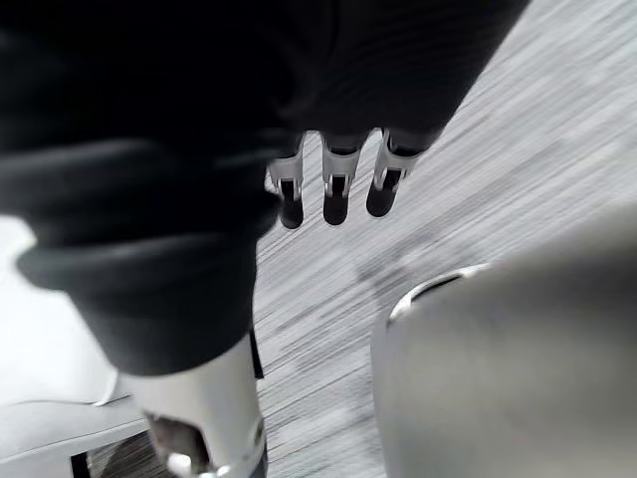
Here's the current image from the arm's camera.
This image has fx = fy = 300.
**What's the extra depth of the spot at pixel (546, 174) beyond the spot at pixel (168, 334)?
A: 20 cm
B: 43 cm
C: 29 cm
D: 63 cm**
B

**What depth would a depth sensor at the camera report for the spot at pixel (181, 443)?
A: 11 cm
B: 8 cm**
B

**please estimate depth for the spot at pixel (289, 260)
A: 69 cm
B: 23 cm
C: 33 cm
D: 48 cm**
A

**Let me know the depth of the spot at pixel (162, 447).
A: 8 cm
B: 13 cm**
A

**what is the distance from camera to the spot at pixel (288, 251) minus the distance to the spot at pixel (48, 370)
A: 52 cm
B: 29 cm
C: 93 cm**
B

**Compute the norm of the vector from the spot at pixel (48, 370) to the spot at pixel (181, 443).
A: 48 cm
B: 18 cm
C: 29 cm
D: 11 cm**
A

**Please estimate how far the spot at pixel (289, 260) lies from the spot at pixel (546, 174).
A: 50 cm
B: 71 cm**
A

